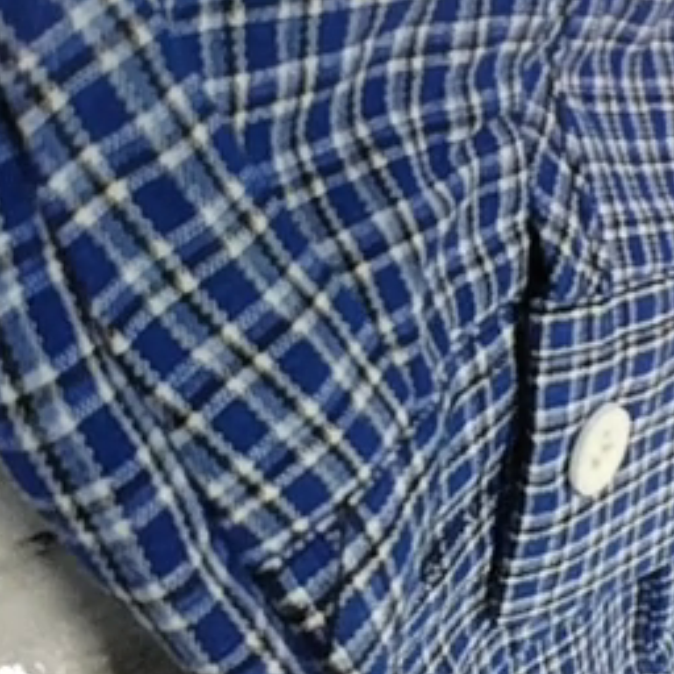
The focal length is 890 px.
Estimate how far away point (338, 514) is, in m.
0.083
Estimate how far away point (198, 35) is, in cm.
7.2
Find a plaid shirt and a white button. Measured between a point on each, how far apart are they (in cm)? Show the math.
Plaid shirt: pixel (348, 43), depth ≈ 8.0 cm
White button: pixel (601, 448), depth ≈ 11.2 cm
Difference across the image ≈ 5.6 cm
Depth difference = 11.2 - 8.0 = 3.2 cm
Distance = √(difference across the image² + depth difference²) = √(5.6² + 3.2²) = 6.4 cm
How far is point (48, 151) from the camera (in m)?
0.065
